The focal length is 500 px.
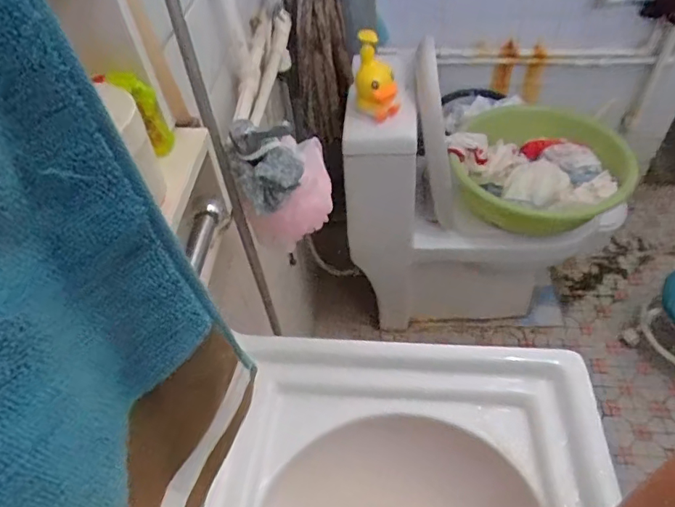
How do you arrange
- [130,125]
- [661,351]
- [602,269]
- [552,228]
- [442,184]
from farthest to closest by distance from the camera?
1. [602,269]
2. [661,351]
3. [442,184]
4. [552,228]
5. [130,125]

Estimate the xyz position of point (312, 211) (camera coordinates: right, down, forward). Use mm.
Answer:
(-30, -51, 608)

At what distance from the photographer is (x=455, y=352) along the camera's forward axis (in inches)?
24.21

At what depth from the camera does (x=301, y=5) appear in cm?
96.6

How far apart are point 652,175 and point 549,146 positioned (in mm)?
1075

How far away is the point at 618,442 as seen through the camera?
1.339 meters

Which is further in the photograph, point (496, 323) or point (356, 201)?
point (496, 323)

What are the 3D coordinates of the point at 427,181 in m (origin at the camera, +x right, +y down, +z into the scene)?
(0.230, -0.184, 1.273)

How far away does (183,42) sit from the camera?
476 mm

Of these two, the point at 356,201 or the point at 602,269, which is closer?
the point at 356,201

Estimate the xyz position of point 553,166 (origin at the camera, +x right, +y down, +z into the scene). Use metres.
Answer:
(0.542, -0.218, 1.252)

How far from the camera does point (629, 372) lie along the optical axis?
1.439 m

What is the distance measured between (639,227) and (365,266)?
1.072 m

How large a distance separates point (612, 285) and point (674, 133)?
2.660ft

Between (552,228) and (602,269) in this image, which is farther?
(602,269)

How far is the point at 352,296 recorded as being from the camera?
57.09 inches

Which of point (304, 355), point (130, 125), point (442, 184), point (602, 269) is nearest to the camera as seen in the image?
point (130, 125)

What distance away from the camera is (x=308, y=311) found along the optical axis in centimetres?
144.9

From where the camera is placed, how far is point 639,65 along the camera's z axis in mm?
1682

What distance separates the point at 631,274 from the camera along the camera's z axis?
1.677 metres

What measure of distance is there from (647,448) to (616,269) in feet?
2.005

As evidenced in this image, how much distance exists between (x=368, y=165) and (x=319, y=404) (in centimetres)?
61.9

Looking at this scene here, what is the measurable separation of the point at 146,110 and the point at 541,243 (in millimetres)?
1101
